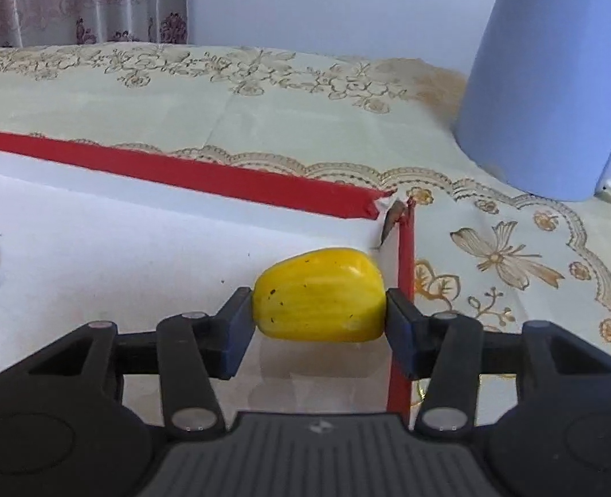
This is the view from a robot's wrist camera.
What depth would a depth sensor at the camera report for the surface at [309, 394], in millimeters? No need to be exact. Just the number. Answer: 170
Is the surface at [442, 37] less than 2200 millimetres from the camera? Answer: yes
What distance separates the surface at [136, 14] from the surface at [489, 173], in millimeters? No need to be exact. Just the number. Answer: 1101
what's the real distance the surface at [355, 437] to the surface at [187, 82]
[millimeters] No need to be exact. Just the number. Answer: 396
how far away is the surface at [442, 37] from the surface at [309, 394]
[millimeters] No need to be exact. Just the number. Answer: 944
So how far away from us is the surface at [187, 82] in this picture, in millimeters? No need to be exact. Just the number. Answer: 384
